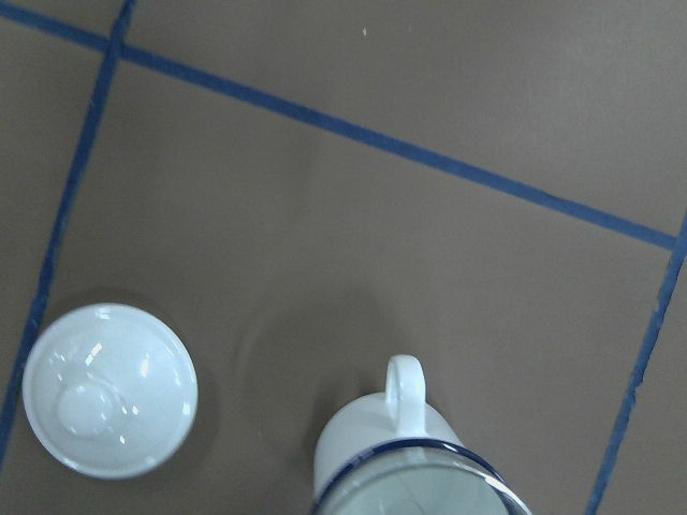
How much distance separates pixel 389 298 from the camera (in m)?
0.332

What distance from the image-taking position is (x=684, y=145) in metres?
0.335

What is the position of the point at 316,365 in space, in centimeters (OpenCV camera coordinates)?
(-1.8, 7.1, 33.3)

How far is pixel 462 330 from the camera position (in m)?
0.336

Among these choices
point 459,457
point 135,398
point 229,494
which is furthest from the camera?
point 229,494

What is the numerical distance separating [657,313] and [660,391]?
0.178ft

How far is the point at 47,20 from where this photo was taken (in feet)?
1.028

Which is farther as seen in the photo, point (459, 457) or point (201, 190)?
point (201, 190)

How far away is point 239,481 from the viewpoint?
1.095 feet

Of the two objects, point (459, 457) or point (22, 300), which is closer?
point (459, 457)

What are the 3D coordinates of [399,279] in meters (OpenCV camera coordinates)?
(0.038, 0.013, 0.332)

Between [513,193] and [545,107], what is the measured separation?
2.37 inches

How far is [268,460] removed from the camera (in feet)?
1.095

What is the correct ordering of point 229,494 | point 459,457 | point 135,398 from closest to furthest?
point 459,457, point 135,398, point 229,494

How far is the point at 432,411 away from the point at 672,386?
172 mm

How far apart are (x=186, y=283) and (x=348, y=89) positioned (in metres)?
0.165

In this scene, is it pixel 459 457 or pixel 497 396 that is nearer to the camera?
pixel 459 457

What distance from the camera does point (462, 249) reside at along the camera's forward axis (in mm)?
333

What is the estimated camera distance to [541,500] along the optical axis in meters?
0.344

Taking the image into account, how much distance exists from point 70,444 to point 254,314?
13.5 cm

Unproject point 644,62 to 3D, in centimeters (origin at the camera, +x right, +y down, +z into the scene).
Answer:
(20.1, -13.1, 33.1)

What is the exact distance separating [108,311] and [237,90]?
162mm

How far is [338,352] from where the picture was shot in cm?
33.3
